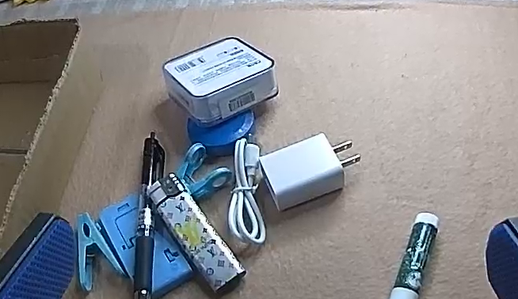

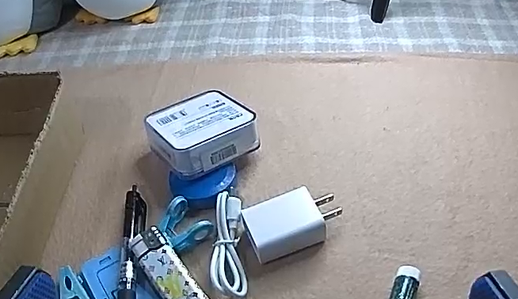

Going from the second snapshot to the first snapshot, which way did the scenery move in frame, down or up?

Up.

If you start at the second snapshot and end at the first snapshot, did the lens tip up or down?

Down.

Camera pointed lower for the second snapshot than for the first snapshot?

No.

